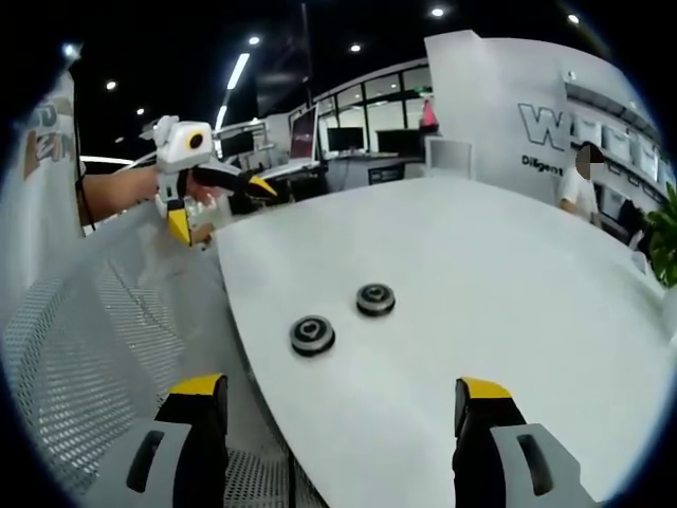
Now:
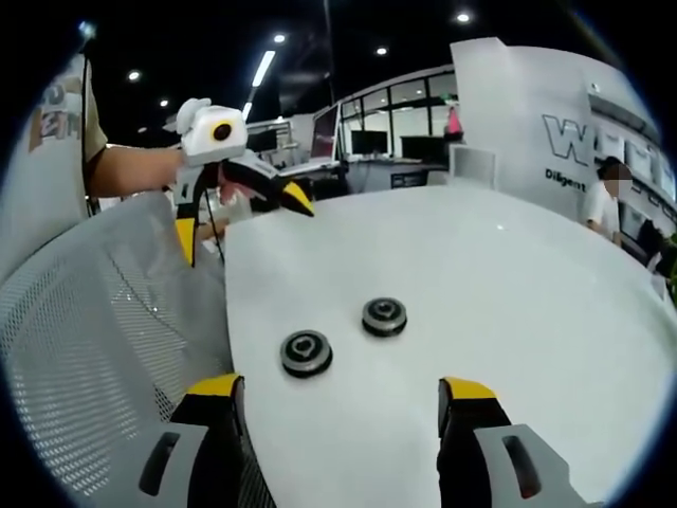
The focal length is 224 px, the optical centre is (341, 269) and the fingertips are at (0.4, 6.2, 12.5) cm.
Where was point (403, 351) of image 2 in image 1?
[395, 330]
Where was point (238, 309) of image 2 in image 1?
[240, 303]
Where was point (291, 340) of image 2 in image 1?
[299, 324]
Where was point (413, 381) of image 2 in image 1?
[408, 357]
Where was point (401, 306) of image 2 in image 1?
[389, 290]
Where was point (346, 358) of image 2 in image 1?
[346, 336]
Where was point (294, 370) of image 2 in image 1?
[303, 350]
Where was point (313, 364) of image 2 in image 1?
[319, 343]
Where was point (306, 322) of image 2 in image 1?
[307, 307]
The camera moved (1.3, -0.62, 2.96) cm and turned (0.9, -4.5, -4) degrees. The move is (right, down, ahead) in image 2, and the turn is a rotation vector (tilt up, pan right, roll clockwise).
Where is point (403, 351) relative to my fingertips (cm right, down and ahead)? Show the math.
Same point in image 1: (395, 330)
Lens distortion: too large to triangulate
Estimated depth ~ 18.4 cm
Right of the camera ~ 5.5 cm
Down from the camera ~ 7.3 cm
From the fingertips = (right, down, depth) - fingertips = (5.5, 7.3, 18.4) - (0.4, 6.2, 12.5) = (5.1, 1.1, 5.9) cm
Between the fingers? no
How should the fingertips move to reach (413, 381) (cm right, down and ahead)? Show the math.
Same point in image 1: (408, 357)
Lens distortion: too large to triangulate
Estimated depth ~ 15.7 cm
Right of the camera ~ 5.8 cm
Down from the camera ~ 9.0 cm
From the fingertips = (right, down, depth) - fingertips = (5.8, 9.0, 15.7) - (0.4, 6.2, 12.5) = (5.4, 2.8, 3.2) cm
Between the fingers? no
